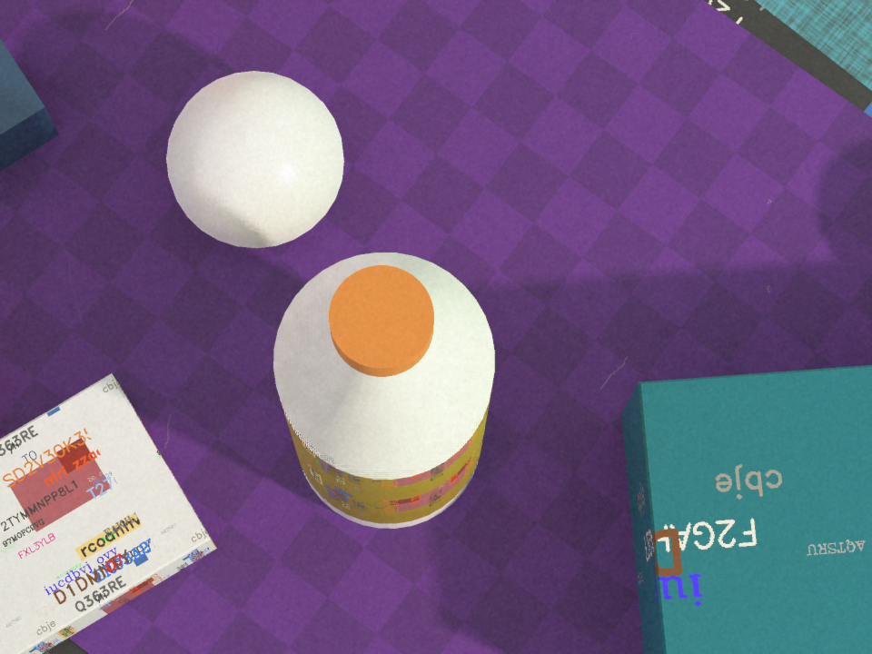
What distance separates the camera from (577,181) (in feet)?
3.016

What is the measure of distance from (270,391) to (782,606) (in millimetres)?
209

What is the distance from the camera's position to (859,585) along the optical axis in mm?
819

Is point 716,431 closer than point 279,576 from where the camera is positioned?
Yes

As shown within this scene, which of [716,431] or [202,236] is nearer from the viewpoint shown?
[716,431]

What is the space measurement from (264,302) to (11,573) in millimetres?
139

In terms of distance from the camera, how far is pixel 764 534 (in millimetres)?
823

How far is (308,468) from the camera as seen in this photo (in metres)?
0.832

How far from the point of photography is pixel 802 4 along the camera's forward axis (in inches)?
64.08

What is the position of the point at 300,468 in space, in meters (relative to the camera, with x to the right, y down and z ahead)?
(-0.050, 0.052, 0.896)

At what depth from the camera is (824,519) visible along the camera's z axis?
2.703 feet

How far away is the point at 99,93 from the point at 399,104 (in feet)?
0.375

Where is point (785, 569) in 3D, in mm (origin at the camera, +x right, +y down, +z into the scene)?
(118, 82, 820)

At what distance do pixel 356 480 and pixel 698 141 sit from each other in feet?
0.742

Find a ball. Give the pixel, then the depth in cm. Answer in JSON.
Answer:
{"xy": [255, 159], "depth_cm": 85.4}

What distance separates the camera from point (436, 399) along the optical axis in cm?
72.7

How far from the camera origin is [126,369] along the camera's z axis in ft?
2.963
